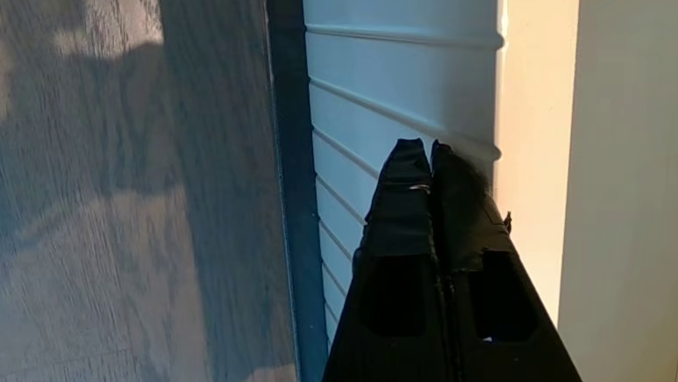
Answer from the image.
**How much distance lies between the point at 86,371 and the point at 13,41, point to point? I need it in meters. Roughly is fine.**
approximately 0.29 m

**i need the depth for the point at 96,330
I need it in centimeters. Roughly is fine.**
approximately 53 cm

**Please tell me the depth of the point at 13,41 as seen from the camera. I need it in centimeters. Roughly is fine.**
approximately 45 cm

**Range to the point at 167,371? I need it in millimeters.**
approximately 557 mm

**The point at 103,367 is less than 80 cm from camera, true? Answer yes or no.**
yes

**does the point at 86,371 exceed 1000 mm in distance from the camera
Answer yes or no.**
no

